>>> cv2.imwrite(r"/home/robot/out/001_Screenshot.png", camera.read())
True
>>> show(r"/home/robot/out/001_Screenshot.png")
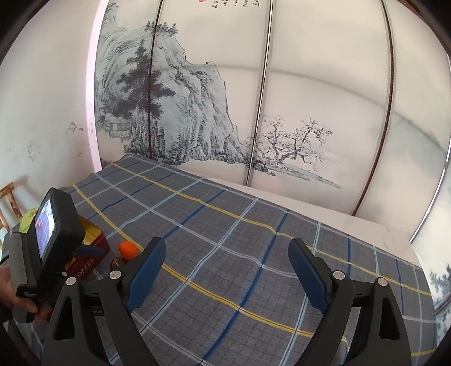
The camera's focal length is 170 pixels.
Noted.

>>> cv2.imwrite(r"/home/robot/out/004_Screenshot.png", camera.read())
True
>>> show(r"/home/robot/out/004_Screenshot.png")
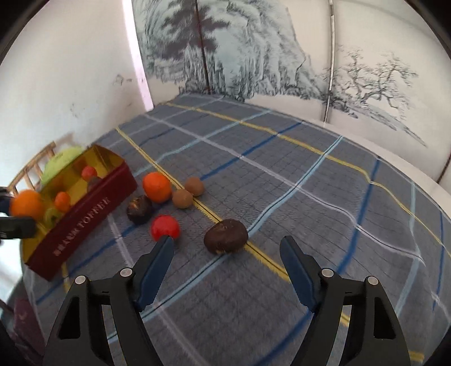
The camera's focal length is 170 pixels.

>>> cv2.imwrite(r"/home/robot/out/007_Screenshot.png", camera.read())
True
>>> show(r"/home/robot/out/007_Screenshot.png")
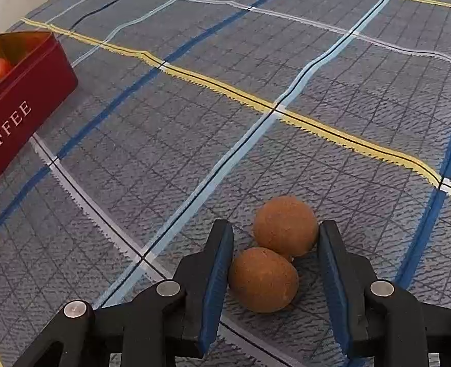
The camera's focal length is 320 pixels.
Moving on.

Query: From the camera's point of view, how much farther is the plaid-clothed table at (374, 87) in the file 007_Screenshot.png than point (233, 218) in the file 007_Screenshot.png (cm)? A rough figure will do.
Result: Approximately 3 centimeters.
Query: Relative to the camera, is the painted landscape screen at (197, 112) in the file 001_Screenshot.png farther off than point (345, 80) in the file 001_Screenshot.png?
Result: yes
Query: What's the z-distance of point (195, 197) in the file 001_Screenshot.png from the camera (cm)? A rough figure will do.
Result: Its depth is about 50 centimeters.
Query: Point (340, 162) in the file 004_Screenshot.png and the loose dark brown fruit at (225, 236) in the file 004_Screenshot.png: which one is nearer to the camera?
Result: The nearer one is the loose dark brown fruit at (225, 236) in the file 004_Screenshot.png.
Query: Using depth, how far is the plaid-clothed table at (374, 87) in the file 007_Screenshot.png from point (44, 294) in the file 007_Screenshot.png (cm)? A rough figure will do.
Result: ~23 centimeters
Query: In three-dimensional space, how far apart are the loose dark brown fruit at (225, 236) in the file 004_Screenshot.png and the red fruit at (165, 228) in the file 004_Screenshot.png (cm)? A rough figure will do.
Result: approx 6 centimeters
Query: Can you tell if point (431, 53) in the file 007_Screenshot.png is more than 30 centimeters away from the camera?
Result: no
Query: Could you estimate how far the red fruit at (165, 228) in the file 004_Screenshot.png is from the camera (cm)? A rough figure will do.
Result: Roughly 16 centimeters from the viewpoint.
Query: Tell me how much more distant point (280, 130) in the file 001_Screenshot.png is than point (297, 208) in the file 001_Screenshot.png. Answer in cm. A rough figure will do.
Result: The gap is 8 centimeters.
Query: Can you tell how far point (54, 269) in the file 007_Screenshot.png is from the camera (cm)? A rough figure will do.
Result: About 15 centimeters.
